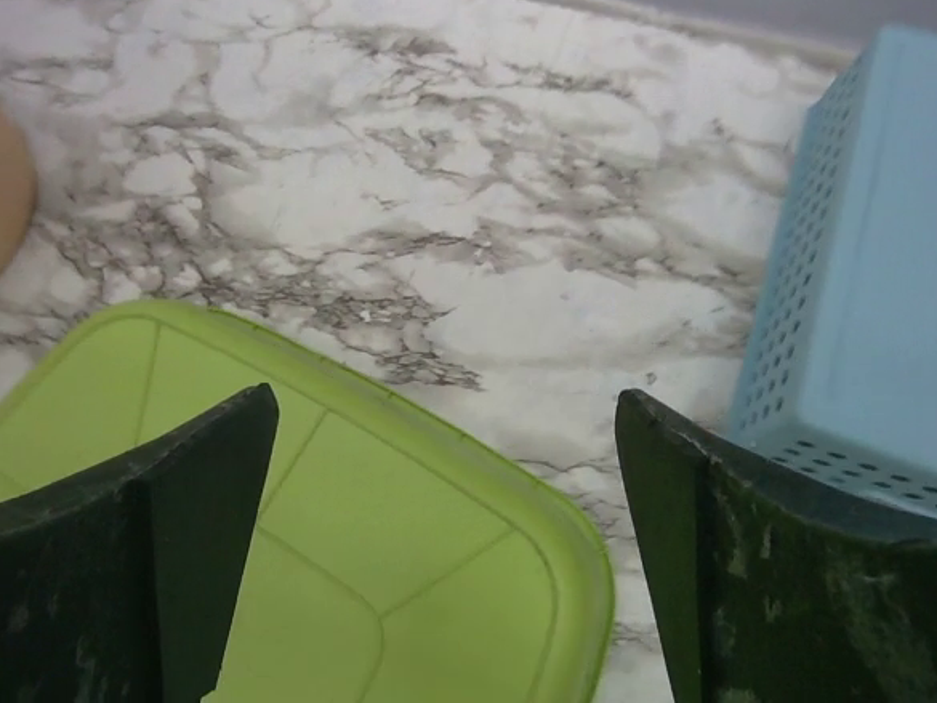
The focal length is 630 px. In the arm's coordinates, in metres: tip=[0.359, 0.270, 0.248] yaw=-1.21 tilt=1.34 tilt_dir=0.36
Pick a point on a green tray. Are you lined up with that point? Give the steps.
Green tray: at (420, 574)
Going straight down, the gripper lands at: (458, 518)
Offset right in the image: about -0.016 m
Offset up in the image: about -0.023 m
Image right, in the arm's axes = (cos(yaw), sin(yaw)) = (cos(-1.21), sin(-1.21)) = (0.353, -0.936)
Image up, in the arm's axes = (-sin(yaw), cos(yaw)) = (0.936, 0.353)
Move = offset right * image right + offset up * image up = -0.016 * (0.353, -0.936) + (-0.023) * (0.936, 0.353) = (-0.027, 0.007) m
New position = tip + move = (0.359, 0.270) + (-0.027, 0.007) = (0.332, 0.277) m
Length of the move = sqrt((-0.027)^2 + 0.007^2) = 0.028 m
Lined up (within 0.02 m)? 0.028 >= 0.02, so no
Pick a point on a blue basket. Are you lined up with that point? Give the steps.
Blue basket: at (854, 394)
Going straight down, the gripper lands at: (458, 518)
Offset right in the image: about 0.187 m
Offset up in the image: about 0.050 m
Image right, in the arm's axes = (cos(yaw), sin(yaw)) = (cos(-1.21), sin(-1.21)) = (0.353, -0.936)
Image up, in the arm's axes = (-sin(yaw), cos(yaw)) = (0.936, 0.353)
Move = offset right * image right + offset up * image up = 0.187 * (0.353, -0.936) + 0.050 * (0.936, 0.353) = (0.113, -0.157) m
New position = tip + move = (0.359, 0.270) + (0.113, -0.157) = (0.472, 0.113) m
Length of the move = sqrt(0.113^2 + (-0.157)^2) = 0.193 m
Lined up (within 0.02 m)? 0.193 >= 0.02, so no
